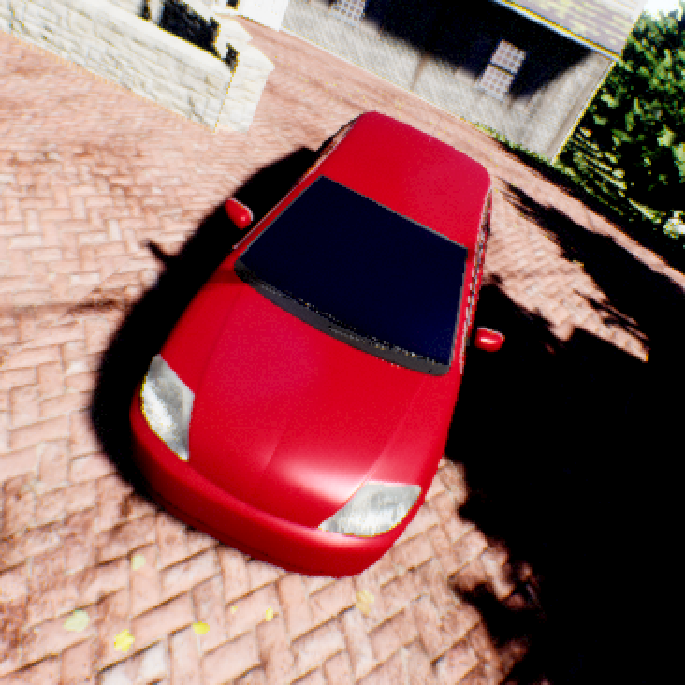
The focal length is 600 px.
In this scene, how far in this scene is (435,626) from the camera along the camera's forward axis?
4007mm

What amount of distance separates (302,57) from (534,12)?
6.33m

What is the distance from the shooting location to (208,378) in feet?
11.5

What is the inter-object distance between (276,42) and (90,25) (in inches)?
380

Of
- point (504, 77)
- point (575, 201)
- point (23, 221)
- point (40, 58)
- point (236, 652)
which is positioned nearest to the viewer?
point (236, 652)

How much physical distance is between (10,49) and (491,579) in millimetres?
7596

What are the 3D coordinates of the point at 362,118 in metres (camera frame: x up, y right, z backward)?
(2.05, 0.18, -5.24)

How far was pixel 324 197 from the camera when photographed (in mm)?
4297

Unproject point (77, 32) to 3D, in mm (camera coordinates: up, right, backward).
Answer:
(3715, -3159, -6858)

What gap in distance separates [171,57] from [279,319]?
456cm

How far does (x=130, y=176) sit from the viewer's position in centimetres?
580

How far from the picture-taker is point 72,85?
6747 mm

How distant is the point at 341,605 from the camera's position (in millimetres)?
3890

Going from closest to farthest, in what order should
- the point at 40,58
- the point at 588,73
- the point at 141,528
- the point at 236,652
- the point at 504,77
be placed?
the point at 236,652 → the point at 141,528 → the point at 40,58 → the point at 588,73 → the point at 504,77

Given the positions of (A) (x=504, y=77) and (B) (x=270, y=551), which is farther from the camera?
(A) (x=504, y=77)

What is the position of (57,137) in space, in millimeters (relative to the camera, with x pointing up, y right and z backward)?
(2014, -2767, -5732)

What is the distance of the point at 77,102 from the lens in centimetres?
646

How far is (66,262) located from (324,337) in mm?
2416

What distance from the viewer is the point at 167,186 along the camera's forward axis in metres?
5.96

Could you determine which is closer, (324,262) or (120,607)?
(120,607)

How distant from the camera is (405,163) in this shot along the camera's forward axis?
4.78 m

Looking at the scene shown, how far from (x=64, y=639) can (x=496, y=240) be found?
6.67m

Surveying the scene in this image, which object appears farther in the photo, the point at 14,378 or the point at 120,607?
the point at 14,378
